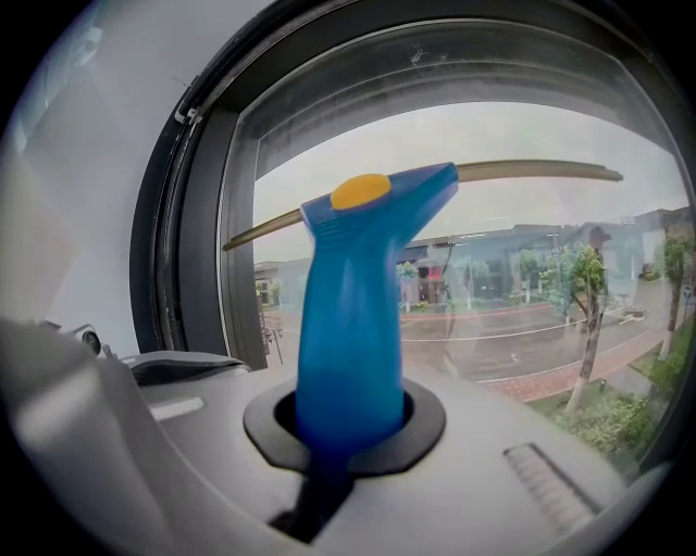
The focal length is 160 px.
Query: Less than 3 inches from the camera: is that where point column 369, row 277 is?
(A) Yes
(B) No
Result: A
Query: Depth to the handle at column 353, row 316, please.
(A) 3.2 inches
(B) 2.1 inches
Result: B
Query: Work out how far point column 347, row 289 is from the camera's viewpoint.
(A) 0.8 inches
(B) 3.7 inches
(C) 2.2 inches
(D) 1.3 inches
Result: C
Query: Determine whether point column 367, row 412 is positioned at a distance of less than 0.9 inches from the camera.
(A) No
(B) Yes
Result: A
Query: What depth would a depth sensor at the camera report for point column 376, row 229?
(A) 9.3 inches
(B) 2.4 inches
(C) 4.7 inches
Result: B
Query: Tell me how far into the scene point column 383, row 368 sits, measured from the camera.
(A) 4.4 inches
(B) 9.3 inches
(C) 2.1 inches
Result: C
Query: Less than 5 inches between the lens and point column 361, row 354?
(A) Yes
(B) No
Result: A
Query: How far is point column 367, row 412 to the handle at column 353, row 316?
(A) 1.5 inches
(B) 0.7 inches
Result: A
